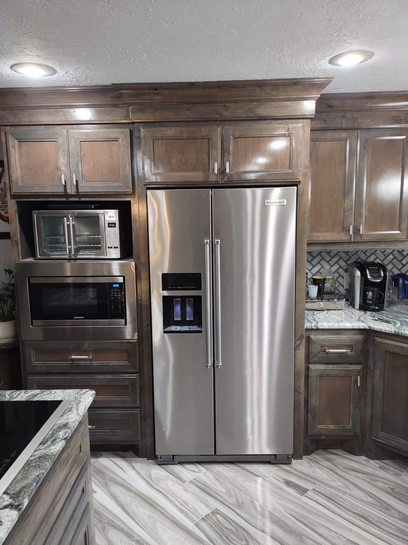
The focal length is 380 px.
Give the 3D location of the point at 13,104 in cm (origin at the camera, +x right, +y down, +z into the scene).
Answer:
(-117, -103, 231)

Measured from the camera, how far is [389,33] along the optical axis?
64.3 inches

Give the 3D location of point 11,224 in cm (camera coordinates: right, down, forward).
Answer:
(-125, -31, 243)

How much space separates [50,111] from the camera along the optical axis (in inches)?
91.7

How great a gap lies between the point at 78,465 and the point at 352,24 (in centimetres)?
204

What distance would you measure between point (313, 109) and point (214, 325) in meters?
1.46

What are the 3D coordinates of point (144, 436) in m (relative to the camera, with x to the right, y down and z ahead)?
(-0.41, 1.13, 2.60)

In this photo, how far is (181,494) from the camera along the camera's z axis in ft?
7.48

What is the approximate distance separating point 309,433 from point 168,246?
1.62 meters

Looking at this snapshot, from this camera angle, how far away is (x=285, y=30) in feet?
5.23

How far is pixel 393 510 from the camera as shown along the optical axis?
2137 millimetres

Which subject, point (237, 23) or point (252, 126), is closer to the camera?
point (237, 23)

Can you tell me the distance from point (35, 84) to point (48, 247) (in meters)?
0.97

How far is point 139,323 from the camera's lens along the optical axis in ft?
8.20

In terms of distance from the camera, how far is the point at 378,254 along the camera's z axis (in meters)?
3.01

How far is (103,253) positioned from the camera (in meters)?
2.42

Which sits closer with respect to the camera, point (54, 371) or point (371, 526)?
point (371, 526)

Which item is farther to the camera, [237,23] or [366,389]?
[366,389]

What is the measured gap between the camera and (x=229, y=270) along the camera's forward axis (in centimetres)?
237

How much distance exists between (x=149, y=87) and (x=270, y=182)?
0.91m

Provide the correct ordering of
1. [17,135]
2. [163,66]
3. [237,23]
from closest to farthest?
[237,23] < [163,66] < [17,135]

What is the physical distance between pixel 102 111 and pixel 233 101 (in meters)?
0.81

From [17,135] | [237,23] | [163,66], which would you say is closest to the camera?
[237,23]
